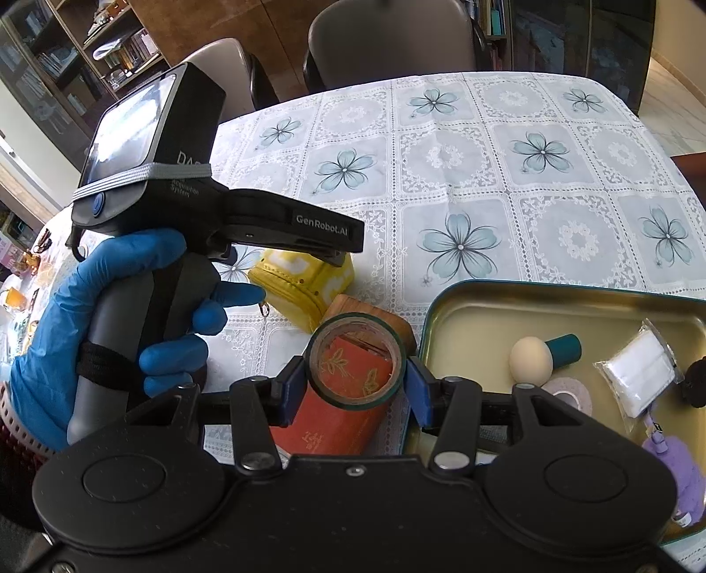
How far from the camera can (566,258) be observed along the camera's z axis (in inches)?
10.59

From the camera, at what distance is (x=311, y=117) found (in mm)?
496

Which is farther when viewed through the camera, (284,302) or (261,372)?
(261,372)

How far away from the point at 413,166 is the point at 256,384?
0.345 meters

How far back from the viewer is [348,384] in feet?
0.683

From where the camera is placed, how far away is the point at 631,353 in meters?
0.190

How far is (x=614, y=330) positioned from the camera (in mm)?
220

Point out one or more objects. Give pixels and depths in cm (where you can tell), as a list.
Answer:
- tin tray (446, 303): 26.4 cm
- wooden block (393, 324)
- white packet (639, 375)
- orange box (344, 414)
- cream sponge (531, 359): 20.7 cm
- tape disc (569, 392): 19.5 cm

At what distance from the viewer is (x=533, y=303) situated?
0.817ft

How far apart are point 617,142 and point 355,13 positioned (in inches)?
34.46

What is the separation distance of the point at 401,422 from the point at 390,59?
104.6 cm

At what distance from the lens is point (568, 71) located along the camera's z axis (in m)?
1.219

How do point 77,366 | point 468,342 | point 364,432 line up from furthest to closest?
1. point 468,342
2. point 364,432
3. point 77,366

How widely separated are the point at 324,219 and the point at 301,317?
0.109 metres

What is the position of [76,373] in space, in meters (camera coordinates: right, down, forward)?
(-0.139, 0.043, 0.117)

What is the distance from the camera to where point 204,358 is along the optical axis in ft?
0.534

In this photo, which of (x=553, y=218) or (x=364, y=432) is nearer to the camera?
(x=364, y=432)

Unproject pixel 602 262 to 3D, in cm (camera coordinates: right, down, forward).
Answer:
(23.9, -2.6, 25.4)
